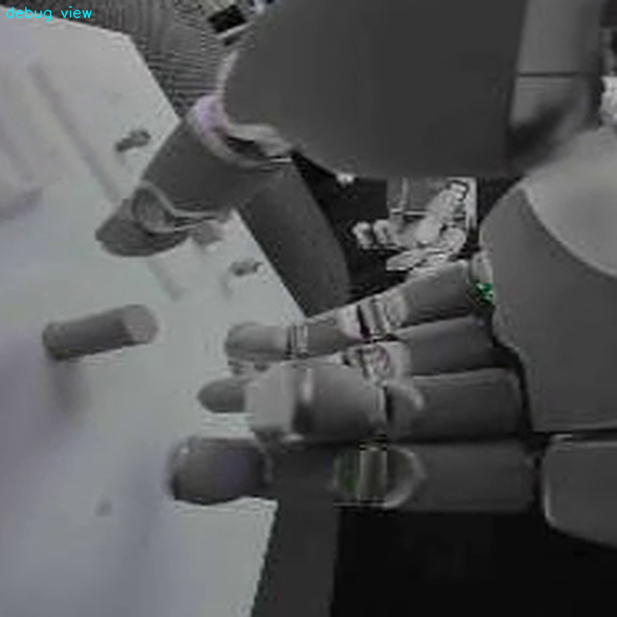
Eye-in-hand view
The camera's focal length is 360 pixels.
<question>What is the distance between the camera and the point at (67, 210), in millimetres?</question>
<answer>Roughly 173 millimeters.</answer>
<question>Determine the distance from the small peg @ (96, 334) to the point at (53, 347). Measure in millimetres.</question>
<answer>Roughly 26 millimeters.</answer>
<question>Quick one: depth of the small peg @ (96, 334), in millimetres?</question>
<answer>Roughly 123 millimeters.</answer>
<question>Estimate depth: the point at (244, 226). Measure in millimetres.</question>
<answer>Roughly 374 millimeters.</answer>
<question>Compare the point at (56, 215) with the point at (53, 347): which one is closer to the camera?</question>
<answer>The point at (53, 347).</answer>
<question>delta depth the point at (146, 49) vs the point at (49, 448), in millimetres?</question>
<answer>Roughly 172 millimeters.</answer>
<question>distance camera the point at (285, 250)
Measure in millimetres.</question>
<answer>Roughly 474 millimeters.</answer>
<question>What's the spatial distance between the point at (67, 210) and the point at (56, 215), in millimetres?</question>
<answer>Roughly 9 millimeters.</answer>
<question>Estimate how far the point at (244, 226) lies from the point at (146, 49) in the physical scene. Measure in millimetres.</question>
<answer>Roughly 223 millimeters.</answer>
